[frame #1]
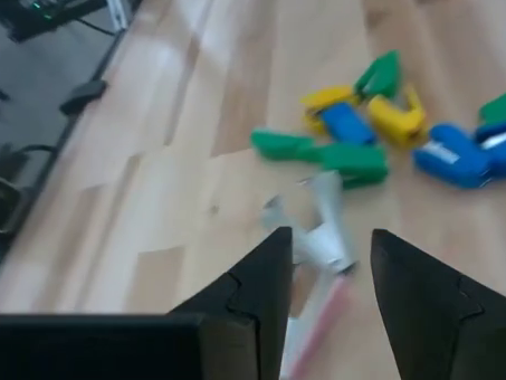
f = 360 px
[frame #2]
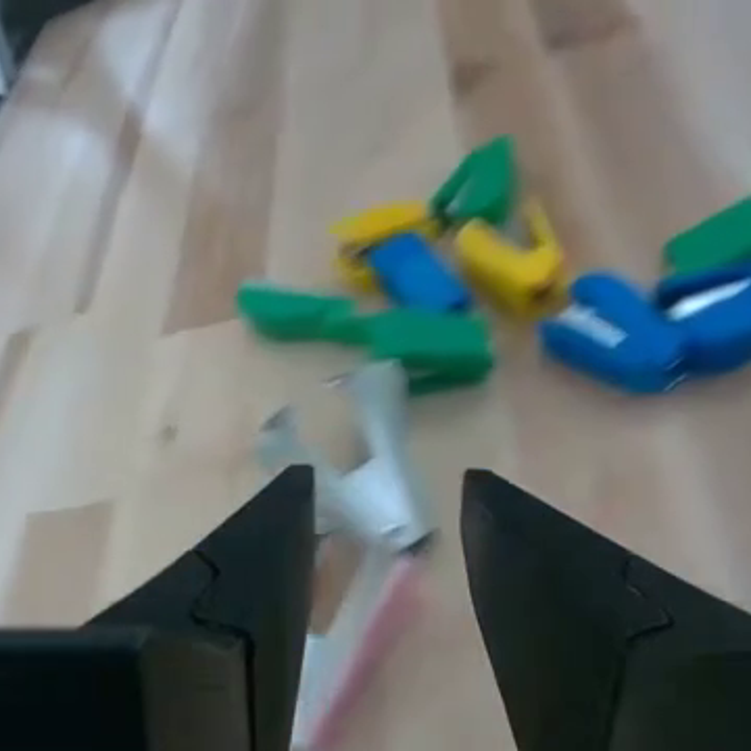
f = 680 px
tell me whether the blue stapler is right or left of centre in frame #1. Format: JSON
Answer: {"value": "right"}
